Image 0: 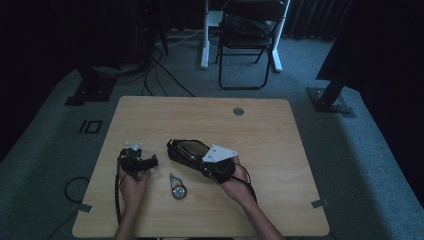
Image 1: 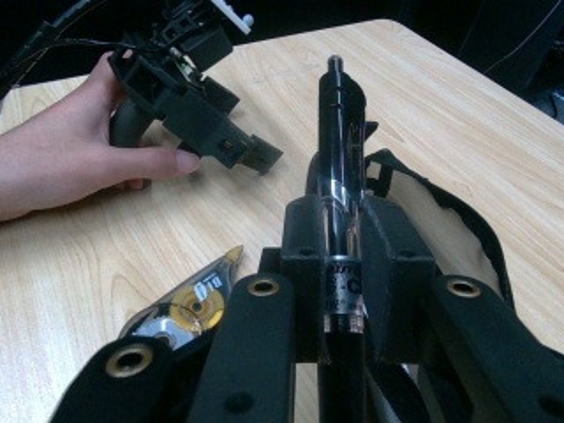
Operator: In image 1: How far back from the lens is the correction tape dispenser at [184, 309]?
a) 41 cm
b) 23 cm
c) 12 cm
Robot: b
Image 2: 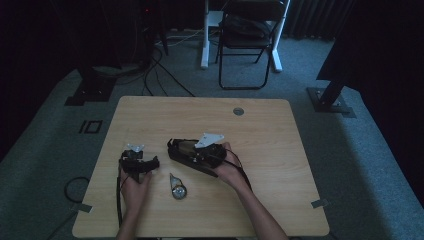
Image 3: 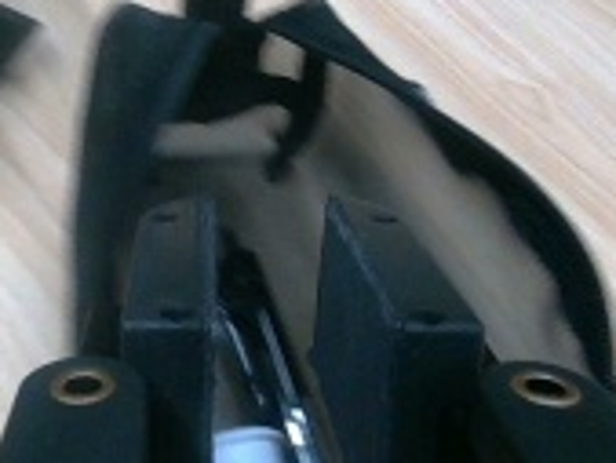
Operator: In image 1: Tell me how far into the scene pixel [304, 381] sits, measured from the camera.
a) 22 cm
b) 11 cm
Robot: a
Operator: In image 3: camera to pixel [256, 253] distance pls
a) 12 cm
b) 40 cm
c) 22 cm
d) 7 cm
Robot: c
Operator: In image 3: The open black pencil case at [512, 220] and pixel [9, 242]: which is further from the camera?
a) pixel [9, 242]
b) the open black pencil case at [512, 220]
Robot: a
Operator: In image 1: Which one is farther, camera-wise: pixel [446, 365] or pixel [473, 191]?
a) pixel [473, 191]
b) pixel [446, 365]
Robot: a
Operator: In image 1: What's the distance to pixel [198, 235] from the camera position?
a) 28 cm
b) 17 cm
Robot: a
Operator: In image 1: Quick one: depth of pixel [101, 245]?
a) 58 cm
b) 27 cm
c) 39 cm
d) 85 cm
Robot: b
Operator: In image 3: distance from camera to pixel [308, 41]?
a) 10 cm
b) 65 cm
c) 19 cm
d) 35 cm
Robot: c
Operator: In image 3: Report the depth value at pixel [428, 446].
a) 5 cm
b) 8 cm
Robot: b
